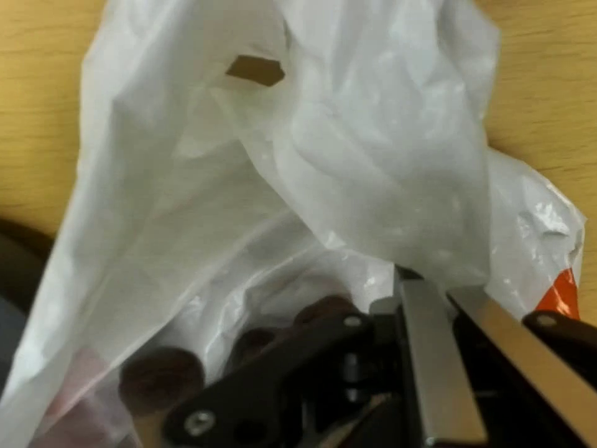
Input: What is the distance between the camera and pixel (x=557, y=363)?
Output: The z-distance from the camera to pixel (x=557, y=363) is 92 millimeters.
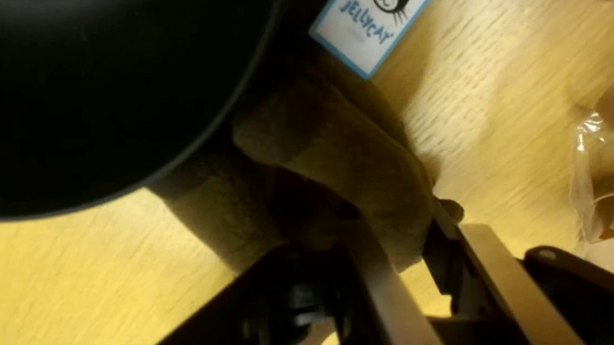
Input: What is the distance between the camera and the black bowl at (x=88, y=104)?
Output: The z-distance from the camera to the black bowl at (x=88, y=104) is 133 millimeters.
